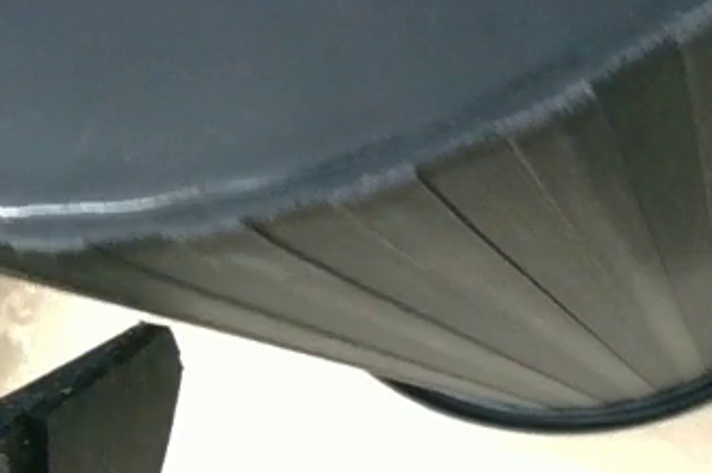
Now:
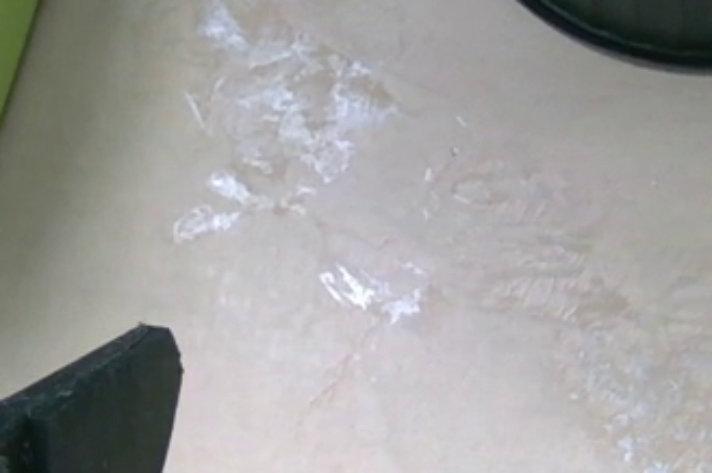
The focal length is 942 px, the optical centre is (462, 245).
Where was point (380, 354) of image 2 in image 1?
out of view
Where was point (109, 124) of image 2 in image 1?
out of view
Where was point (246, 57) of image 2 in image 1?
hidden
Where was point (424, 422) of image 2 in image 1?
out of view
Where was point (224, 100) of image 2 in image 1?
out of view
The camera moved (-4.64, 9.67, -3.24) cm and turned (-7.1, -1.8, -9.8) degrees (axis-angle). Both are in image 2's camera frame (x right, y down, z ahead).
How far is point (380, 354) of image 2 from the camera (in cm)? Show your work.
Same point in image 1: out of view, so can't triangulate
Estimated depth ~ 39.1 cm
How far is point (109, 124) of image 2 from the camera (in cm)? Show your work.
Same point in image 1: out of view, so can't triangulate
Estimated depth ~ 43.1 cm
